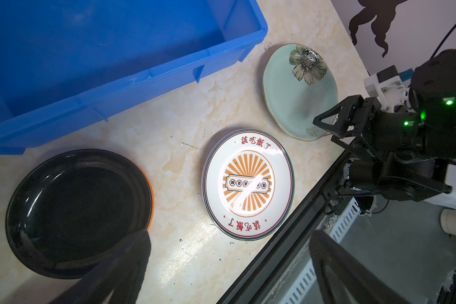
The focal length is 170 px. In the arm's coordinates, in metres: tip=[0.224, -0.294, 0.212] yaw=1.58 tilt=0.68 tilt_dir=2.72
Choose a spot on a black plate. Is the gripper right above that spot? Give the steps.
Black plate: pixel (81, 202)
Going straight down, the gripper lands at: (186, 195)
Error right in the image ≈ -0.141 m
Error up in the image ≈ -0.001 m
Image right, in the arm's axes = (cos(yaw), sin(yaw)) = (cos(1.58), sin(1.58)) = (-0.009, 1.000)
Image up, in the arm's axes = (-sin(yaw), cos(yaw)) = (-1.000, -0.009)
Move = error right × image right + error up × image up = -0.141 × (-0.009, 1.000) + (-0.001) × (-1.000, -0.009) = (0.002, -0.141) m
Target = tip + move = (0.224, -0.294) + (0.002, -0.141) = (0.226, -0.435) m
Length of the move = √(0.002² + (-0.141)²) = 0.141 m
Lined up (within 0.02 m)? 0.141 ≥ 0.02, so no
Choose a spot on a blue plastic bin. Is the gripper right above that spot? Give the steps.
Blue plastic bin: pixel (77, 59)
Going straight down, the gripper lands at: (186, 195)
Error right in the image ≈ -0.162 m
Error up in the image ≈ 0.189 m
Image right, in the arm's axes = (cos(yaw), sin(yaw)) = (cos(1.58), sin(1.58)) = (-0.009, 1.000)
Image up, in the arm's axes = (-sin(yaw), cos(yaw)) = (-1.000, -0.009)
Move = error right × image right + error up × image up = -0.162 × (-0.009, 1.000) + 0.189 × (-1.000, -0.009) = (-0.188, -0.164) m
Target = tip + move = (0.224, -0.294) + (-0.188, -0.164) = (0.036, -0.458) m
Length of the move = √((-0.188)² + (-0.164)²) = 0.249 m
Lined up (within 0.02 m)? 0.249 ≥ 0.02, so no
